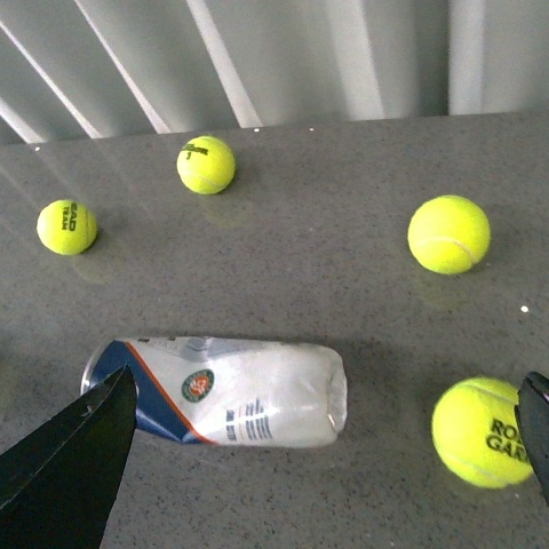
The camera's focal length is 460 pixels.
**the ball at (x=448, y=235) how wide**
Approx. 66 mm.

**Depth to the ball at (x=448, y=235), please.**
Approx. 371 mm.

